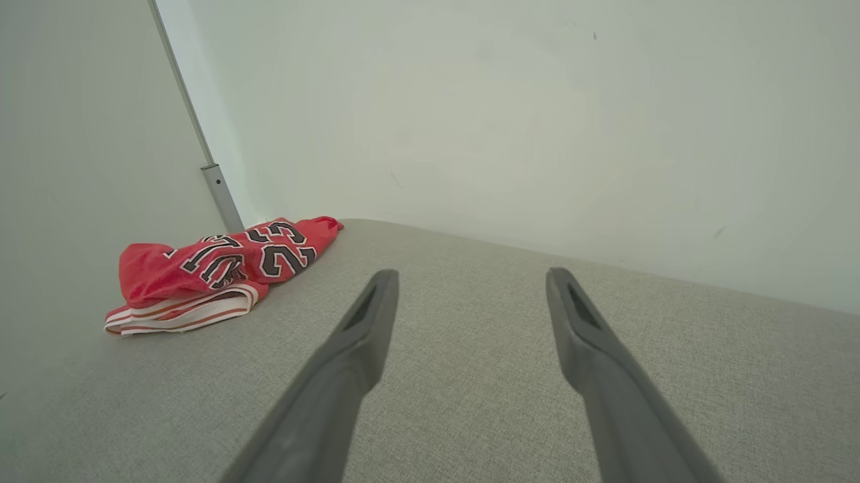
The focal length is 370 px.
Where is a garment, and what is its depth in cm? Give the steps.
Position in the image: (192, 285)
Edges: (216, 235), (230, 317)
Span in pixels = sqrt((230 - 216)**2 + (317 - 235)**2) = 83 px
Real span ~ 8.3 cm
Depth = focal length * real span / span in pixels = 370 * 8.3 / 83 = 37.0 cm
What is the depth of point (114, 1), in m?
0.75
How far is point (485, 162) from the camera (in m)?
0.61
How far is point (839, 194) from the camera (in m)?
0.39
